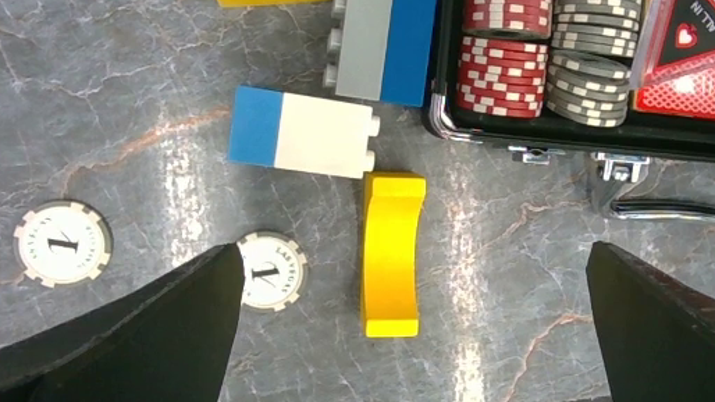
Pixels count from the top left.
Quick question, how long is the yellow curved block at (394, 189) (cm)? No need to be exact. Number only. 8
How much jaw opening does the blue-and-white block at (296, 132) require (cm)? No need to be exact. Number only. 3
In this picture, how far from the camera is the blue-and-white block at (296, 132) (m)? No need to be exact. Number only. 0.25
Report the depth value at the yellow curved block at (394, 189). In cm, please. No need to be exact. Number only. 27
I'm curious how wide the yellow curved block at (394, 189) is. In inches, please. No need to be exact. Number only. 1
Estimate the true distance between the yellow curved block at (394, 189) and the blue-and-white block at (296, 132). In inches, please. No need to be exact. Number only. 2
